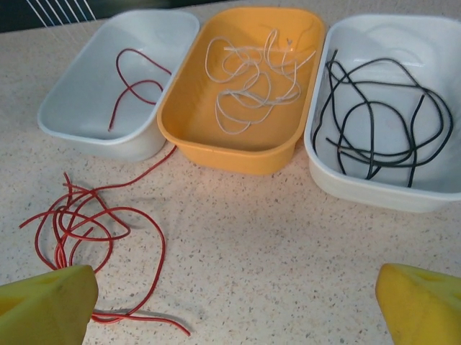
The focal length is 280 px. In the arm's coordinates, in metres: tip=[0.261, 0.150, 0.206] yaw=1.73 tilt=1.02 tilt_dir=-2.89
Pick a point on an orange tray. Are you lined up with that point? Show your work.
Orange tray: at (189, 114)
Spot straight below the gripper: (267, 323)
Gap right in the image ≈ -0.083 m
Gap up in the image ≈ 0.246 m
Image right, in the arm's axes = (cos(yaw), sin(yaw)) = (cos(1.73), sin(1.73)) = (-0.159, 0.987)
Image up, in the arm's axes = (-sin(yaw), cos(yaw)) = (-0.987, -0.159)
Move = gap right × image right + gap up × image up = -0.083 × (-0.159, 0.987) + 0.246 × (-0.987, -0.159) = (-0.230, -0.121) m
New position = tip + move = (0.261, 0.150) + (-0.230, -0.121) = (0.031, 0.029) m
Distance to move = √((-0.230)² + (-0.121)²) = 0.260 m
Lined up (within 0.02 m)? 0.260 ≥ 0.02, so no
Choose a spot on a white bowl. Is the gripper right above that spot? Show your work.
White bowl: at (425, 43)
Spot straight below the gripper: (267, 323)
Gap right in the image ≈ 0.221 m
Gap up in the image ≈ 0.302 m
Image right, in the arm's axes = (cos(yaw), sin(yaw)) = (cos(1.73), sin(1.73)) = (-0.159, 0.987)
Image up, in the arm's axes = (-sin(yaw), cos(yaw)) = (-0.987, -0.159)
Move = gap right × image right + gap up × image up = 0.221 × (-0.159, 0.987) + 0.302 × (-0.987, -0.159) = (-0.333, 0.170) m
New position = tip + move = (0.261, 0.150) + (-0.333, 0.170) = (-0.072, 0.320) m
Distance to move = √((-0.333)² + 0.170²) = 0.374 m
Lined up (within 0.02 m)? 0.374 ≥ 0.02, so no
